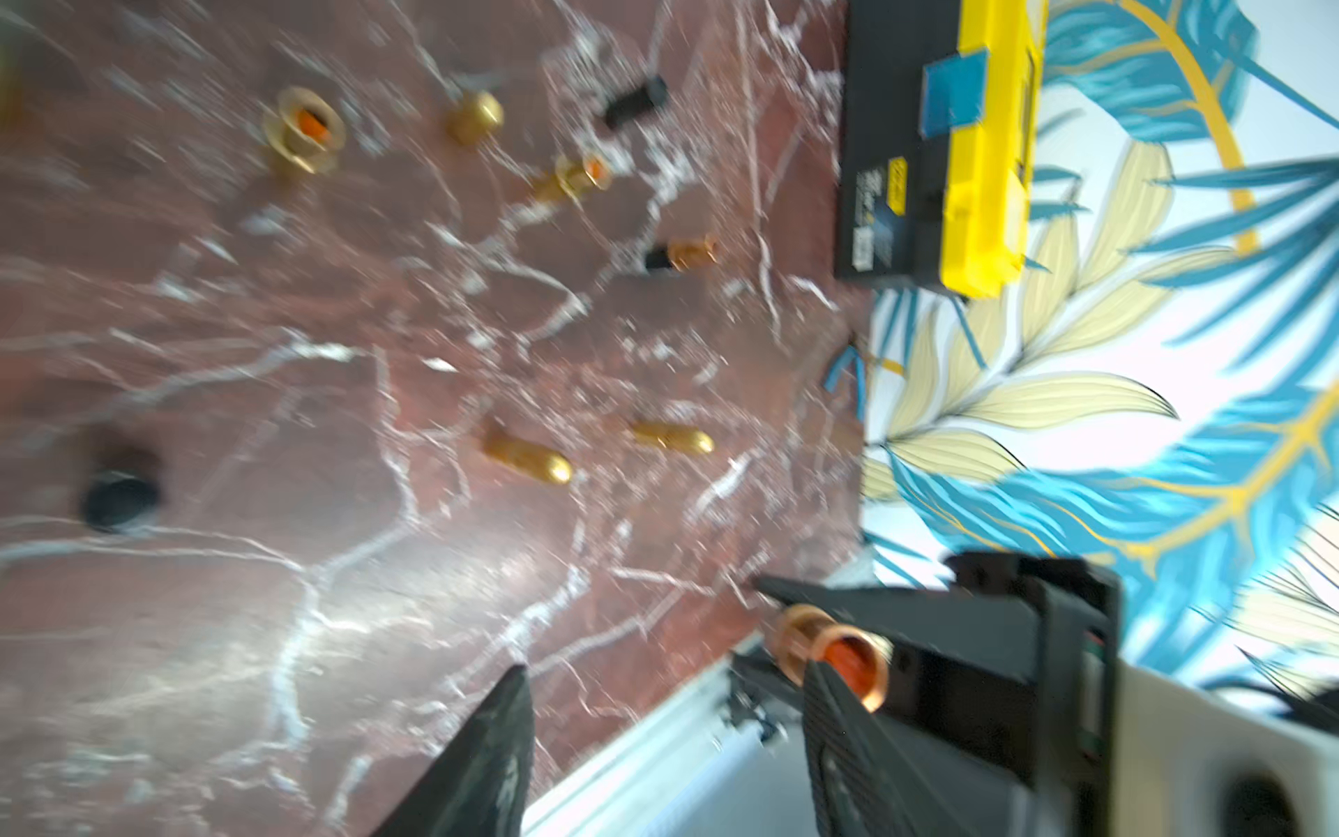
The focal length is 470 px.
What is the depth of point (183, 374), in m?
0.194
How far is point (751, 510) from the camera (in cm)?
51.8
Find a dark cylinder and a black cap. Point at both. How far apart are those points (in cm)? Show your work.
Dark cylinder: pixel (648, 97), depth: about 30.5 cm
Black cap: pixel (123, 498), depth: about 15.4 cm
Gap in the image plane: about 27.6 cm
Depth gap = 30.5 - 15.4 = 15.1 cm
Distance = sqrt(gap in the image plane^2 + depth gap^2) = sqrt(27.6^2 + 15.1^2) = 31.5 cm
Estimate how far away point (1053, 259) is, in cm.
61.1
